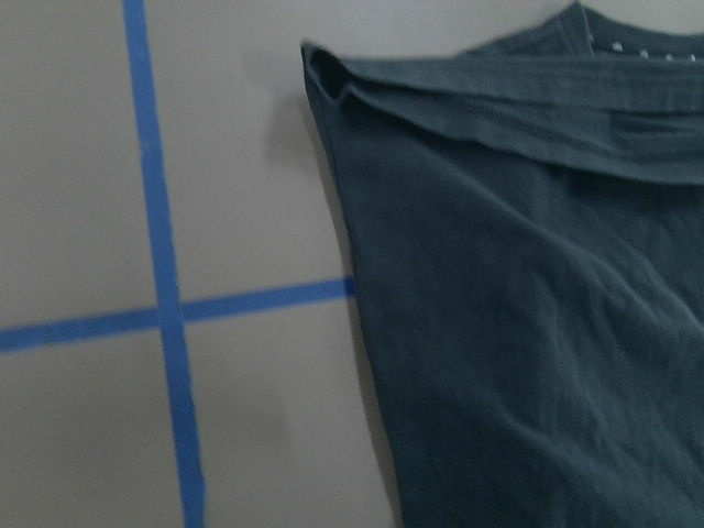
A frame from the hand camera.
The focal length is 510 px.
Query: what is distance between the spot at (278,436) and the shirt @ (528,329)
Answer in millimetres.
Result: Approx. 122 millimetres
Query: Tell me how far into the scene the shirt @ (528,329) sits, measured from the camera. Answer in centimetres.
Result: Approx. 23.5 centimetres
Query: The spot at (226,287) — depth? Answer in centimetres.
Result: Approx. 23.0 centimetres
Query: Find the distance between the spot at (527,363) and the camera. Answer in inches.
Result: Approx. 9.1 inches
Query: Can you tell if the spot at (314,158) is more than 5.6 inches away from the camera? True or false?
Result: True
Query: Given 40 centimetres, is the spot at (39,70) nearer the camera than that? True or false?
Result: True
